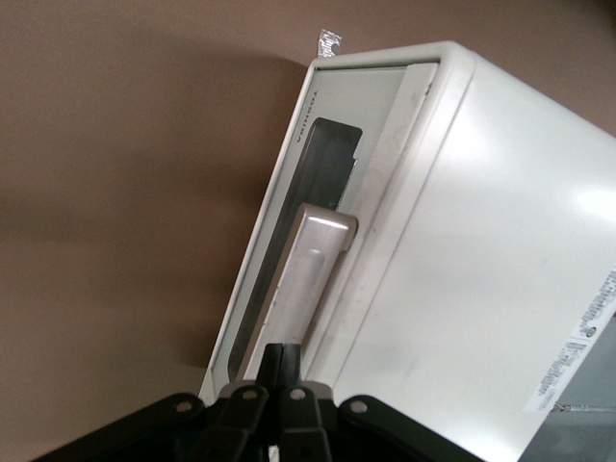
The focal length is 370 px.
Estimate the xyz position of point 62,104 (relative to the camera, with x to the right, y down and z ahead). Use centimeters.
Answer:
(-18.7, -9.5, 27.4)

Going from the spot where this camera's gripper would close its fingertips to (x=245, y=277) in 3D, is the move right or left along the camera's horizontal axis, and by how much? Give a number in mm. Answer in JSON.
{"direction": "left", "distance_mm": 49}

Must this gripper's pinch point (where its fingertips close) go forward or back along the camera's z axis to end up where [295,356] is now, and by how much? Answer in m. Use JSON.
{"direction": "back", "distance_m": 0.018}

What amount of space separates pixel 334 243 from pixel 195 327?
26.4 cm

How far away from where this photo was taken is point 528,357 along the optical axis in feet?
0.758

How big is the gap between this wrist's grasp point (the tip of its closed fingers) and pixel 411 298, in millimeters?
66

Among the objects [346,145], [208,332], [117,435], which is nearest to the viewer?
[117,435]

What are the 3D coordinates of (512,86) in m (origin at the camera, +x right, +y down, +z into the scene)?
(0.085, -0.062, 0.156)

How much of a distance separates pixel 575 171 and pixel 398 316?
4.49 inches

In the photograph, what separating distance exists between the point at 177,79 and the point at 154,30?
0.120 feet

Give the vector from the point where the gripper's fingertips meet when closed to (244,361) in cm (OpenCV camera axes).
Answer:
(-2.5, 1.4, 3.7)

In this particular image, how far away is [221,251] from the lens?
0.360 metres

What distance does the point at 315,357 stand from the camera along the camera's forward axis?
0.178 metres

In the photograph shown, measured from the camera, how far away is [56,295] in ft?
1.056

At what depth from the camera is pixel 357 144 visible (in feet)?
0.640

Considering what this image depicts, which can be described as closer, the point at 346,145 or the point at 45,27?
the point at 346,145

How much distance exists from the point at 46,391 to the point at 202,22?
364mm

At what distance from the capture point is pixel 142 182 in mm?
313

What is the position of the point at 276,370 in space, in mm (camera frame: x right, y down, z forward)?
(-12, 48, 127)

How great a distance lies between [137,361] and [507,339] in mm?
338

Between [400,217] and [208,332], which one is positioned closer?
[400,217]

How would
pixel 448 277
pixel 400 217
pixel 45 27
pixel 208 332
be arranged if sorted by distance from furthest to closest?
1. pixel 208 332
2. pixel 45 27
3. pixel 448 277
4. pixel 400 217

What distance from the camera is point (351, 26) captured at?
325mm

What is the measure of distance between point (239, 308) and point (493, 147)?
0.245m

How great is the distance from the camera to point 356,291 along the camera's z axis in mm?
168

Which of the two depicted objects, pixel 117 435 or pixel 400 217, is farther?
pixel 400 217

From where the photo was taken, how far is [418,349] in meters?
0.194
